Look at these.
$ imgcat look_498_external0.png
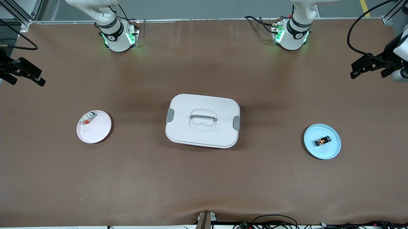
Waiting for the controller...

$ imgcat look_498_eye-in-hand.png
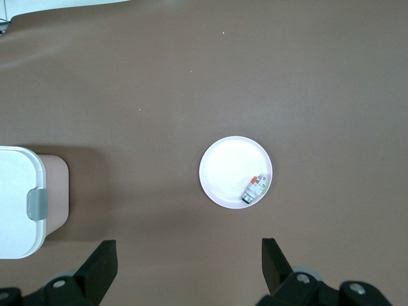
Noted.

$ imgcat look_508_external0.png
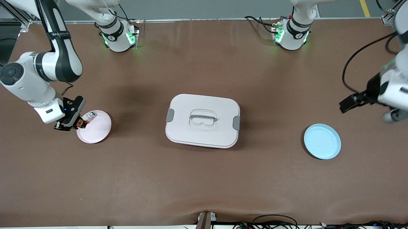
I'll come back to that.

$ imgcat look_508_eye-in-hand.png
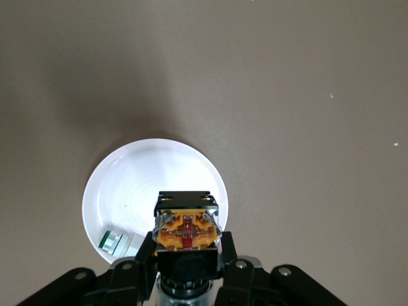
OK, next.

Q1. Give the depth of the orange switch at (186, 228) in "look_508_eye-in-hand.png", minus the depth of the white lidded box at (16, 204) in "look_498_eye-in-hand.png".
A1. -37.8 centimeters

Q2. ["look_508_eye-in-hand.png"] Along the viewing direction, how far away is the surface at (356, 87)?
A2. about 34.7 centimeters

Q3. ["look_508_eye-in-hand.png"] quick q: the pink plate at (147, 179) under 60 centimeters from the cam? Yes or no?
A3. yes

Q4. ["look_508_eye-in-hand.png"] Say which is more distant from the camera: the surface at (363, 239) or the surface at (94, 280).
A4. the surface at (363, 239)

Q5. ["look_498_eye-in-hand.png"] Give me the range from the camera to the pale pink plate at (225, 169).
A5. about 63.9 centimeters

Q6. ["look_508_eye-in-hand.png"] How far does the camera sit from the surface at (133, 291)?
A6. about 9.1 centimeters

